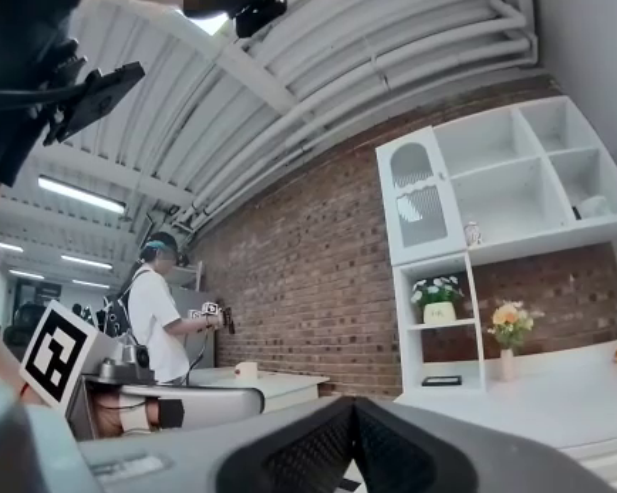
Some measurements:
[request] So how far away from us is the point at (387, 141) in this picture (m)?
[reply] 1.48 m
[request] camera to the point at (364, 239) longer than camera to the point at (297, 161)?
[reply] No
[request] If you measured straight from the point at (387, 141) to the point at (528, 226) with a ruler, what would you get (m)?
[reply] 1.13 m
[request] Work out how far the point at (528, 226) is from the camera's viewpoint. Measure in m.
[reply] 0.66 m
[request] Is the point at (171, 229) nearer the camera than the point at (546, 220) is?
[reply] No
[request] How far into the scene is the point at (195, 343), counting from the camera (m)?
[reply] 1.91 m
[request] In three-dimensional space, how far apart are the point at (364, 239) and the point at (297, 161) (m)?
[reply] 1.17 m
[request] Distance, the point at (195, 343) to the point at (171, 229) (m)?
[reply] 2.02 m
